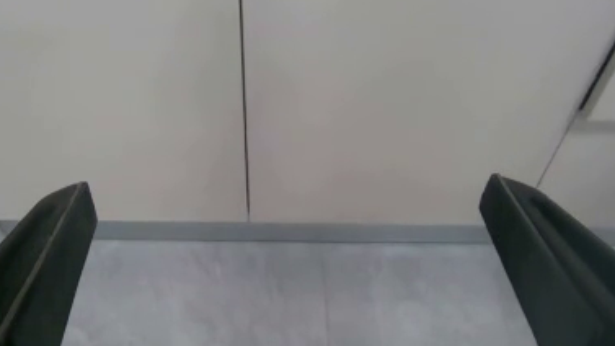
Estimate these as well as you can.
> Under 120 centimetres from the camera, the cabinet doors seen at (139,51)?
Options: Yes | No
Yes
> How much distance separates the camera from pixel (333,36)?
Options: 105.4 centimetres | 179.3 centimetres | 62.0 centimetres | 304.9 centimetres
62.0 centimetres
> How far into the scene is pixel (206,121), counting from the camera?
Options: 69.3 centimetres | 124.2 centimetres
69.3 centimetres
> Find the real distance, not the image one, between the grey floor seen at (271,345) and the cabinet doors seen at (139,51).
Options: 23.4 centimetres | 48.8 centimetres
48.8 centimetres
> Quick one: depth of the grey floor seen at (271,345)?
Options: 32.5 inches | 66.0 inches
32.5 inches
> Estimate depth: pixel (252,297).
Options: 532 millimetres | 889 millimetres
889 millimetres
